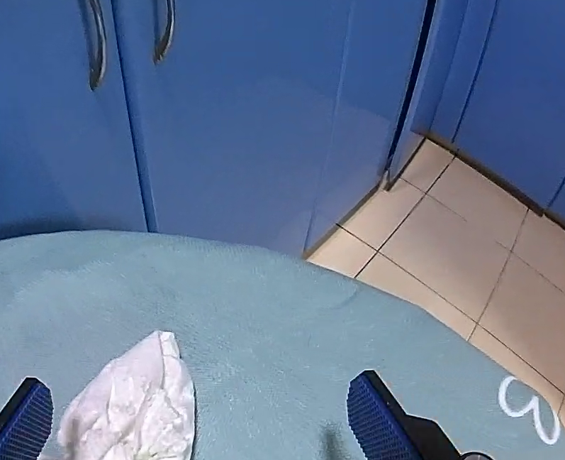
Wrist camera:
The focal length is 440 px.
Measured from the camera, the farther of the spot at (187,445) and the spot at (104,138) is the spot at (104,138).
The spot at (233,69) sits forty-three centimetres from the camera.
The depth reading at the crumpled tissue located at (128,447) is twelve centimetres.
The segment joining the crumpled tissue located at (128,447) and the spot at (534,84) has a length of one hundred twenty-eight centimetres.
